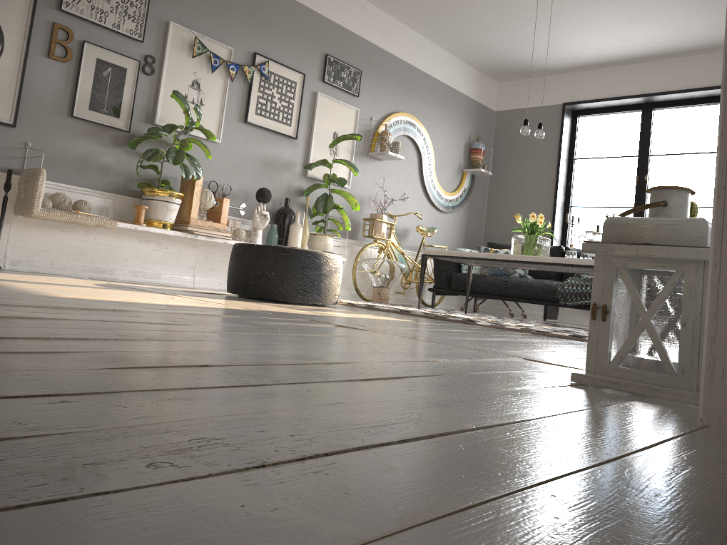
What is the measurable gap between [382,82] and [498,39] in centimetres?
143

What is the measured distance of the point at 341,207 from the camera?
5643 mm

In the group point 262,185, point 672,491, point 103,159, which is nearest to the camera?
point 672,491

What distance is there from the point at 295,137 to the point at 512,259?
228 centimetres

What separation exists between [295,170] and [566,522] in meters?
5.34

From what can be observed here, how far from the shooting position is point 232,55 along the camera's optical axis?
5.02 m

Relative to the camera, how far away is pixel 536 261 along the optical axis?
4.42 meters

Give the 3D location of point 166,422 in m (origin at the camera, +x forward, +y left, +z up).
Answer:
(0.66, 0.20, -0.15)

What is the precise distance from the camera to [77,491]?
45cm

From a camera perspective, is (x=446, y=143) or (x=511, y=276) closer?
(x=511, y=276)

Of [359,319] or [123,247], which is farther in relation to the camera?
[123,247]

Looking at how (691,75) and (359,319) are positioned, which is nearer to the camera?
(359,319)

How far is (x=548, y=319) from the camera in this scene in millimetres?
7481

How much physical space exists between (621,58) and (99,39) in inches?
215

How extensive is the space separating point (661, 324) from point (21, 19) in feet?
13.4

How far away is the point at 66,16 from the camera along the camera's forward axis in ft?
13.4

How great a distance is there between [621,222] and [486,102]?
6.94 m

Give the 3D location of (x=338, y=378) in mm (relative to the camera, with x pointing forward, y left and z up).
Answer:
(1109, 43, -183)

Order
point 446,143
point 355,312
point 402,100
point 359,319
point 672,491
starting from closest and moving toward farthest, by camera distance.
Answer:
point 672,491 < point 359,319 < point 355,312 < point 402,100 < point 446,143

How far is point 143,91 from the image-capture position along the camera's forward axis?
4520 mm

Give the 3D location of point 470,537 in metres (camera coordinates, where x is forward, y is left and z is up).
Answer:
(0.45, -0.07, -0.18)

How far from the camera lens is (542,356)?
2.11 metres

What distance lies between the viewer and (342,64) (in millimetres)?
5970
